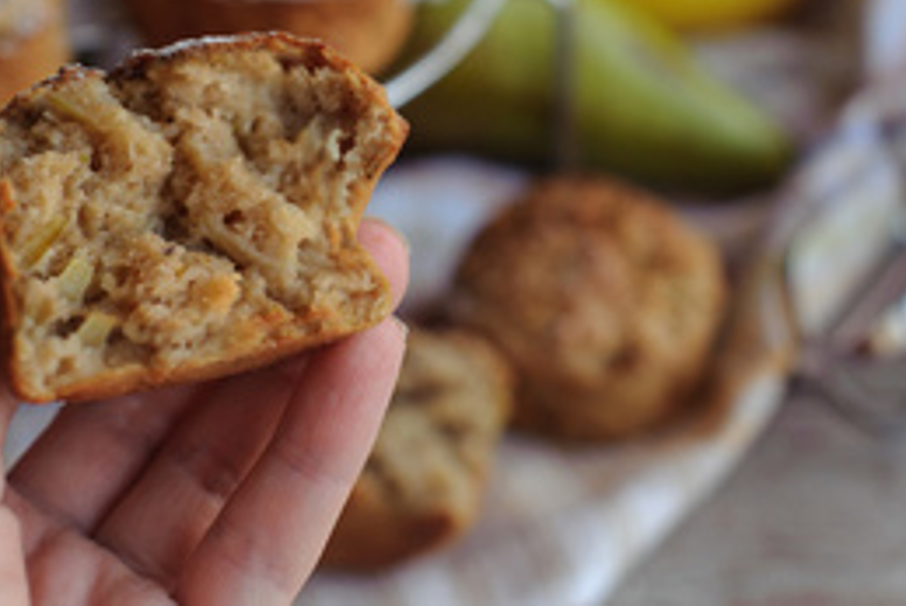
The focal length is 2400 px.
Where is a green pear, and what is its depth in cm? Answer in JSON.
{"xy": [606, 96], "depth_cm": 57.8}
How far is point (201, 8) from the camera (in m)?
0.471
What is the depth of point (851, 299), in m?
0.531
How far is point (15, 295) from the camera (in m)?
0.352
